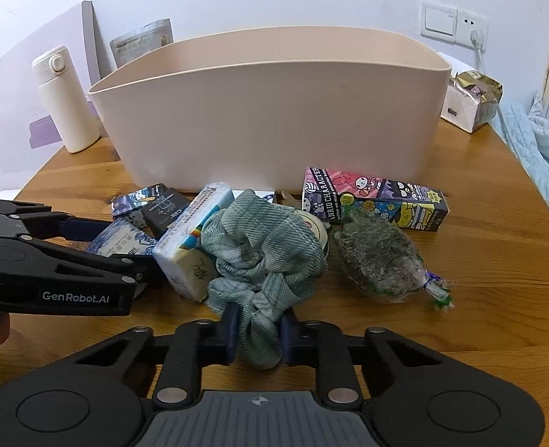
### Estimate how far the spot at pixel column 53, row 339 lies from the spot at pixel column 148, row 141 in the physical scene. [m] Roughly is fine. Reply in plain English.
The direct distance between the spot at pixel column 148, row 141 and the spot at pixel column 53, row 339 works out to 0.18 m.

### Please compare the spot at pixel column 285, row 326 and the spot at pixel column 181, row 295 and say which is nearer to the camera. Reply in plain English.
The spot at pixel column 285, row 326 and the spot at pixel column 181, row 295 differ in depth, and the closer of them is the spot at pixel column 285, row 326.

### Give the 3D distance separating the spot at pixel column 300, row 328 and the spot at pixel column 321, row 218. [m] Roughly is fine. Reply in plain English.
The segment joining the spot at pixel column 300, row 328 and the spot at pixel column 321, row 218 has a length of 0.12 m.

### What's the z-distance of the spot at pixel column 148, row 141 from the camera (m)? Roughly is fine. Reply in plain English.
The camera is separated from the spot at pixel column 148, row 141 by 0.21 m.

### Which would the camera see as farther away: the spot at pixel column 53, row 339 or the spot at pixel column 487, row 172? Reply in plain English.
Comparing how far the spot at pixel column 53, row 339 and the spot at pixel column 487, row 172 are from the camera, the farther is the spot at pixel column 487, row 172.

### From the camera, how far is the spot at pixel column 300, row 328 (m)? Roughly is fine. Reply in plain English.
The spot at pixel column 300, row 328 has a depth from the camera of 0.10 m.

